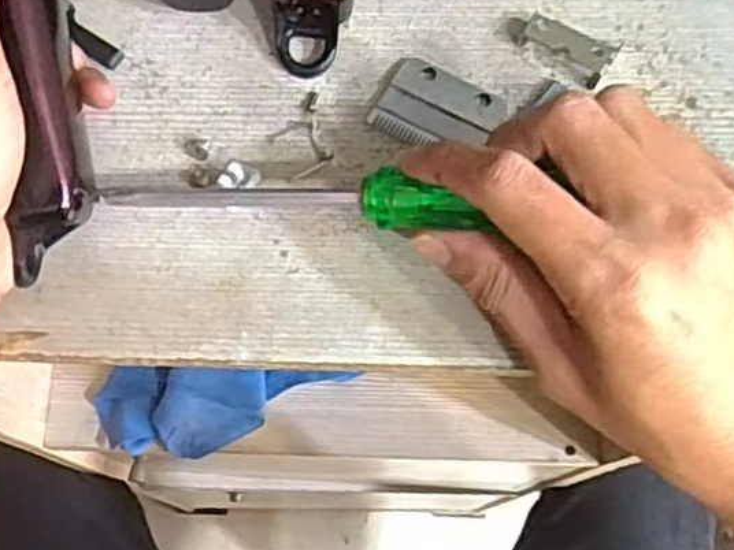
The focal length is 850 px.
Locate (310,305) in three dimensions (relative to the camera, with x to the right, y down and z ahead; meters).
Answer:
(-0.021, 0.012, 0.316)

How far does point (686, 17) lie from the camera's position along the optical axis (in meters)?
0.36

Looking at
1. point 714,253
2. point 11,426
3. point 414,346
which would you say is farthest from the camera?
point 11,426

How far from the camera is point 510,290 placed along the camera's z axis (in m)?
0.29

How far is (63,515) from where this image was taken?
0.64m

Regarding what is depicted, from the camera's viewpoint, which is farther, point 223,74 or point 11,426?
point 11,426

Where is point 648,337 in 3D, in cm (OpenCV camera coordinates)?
(8.0, 1.8, 24.9)

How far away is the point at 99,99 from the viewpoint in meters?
0.31

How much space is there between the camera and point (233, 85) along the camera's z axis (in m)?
0.34

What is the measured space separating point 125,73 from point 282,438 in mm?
305

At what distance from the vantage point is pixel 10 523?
0.63 metres

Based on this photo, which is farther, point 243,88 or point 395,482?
point 395,482

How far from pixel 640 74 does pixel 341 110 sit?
4.74 inches

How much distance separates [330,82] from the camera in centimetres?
34.4

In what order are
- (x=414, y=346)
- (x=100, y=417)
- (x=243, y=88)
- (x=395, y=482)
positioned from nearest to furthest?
(x=414, y=346) < (x=243, y=88) < (x=100, y=417) < (x=395, y=482)

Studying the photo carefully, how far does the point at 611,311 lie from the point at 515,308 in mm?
48

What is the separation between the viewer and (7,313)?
1.021ft

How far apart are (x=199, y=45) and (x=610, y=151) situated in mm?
177

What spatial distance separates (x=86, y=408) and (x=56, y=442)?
30mm

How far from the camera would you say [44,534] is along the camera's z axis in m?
0.63

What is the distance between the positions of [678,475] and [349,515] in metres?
0.93

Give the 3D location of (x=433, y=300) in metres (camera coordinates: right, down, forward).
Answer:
(0.024, 0.009, 0.316)

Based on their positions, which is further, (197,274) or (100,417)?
(100,417)
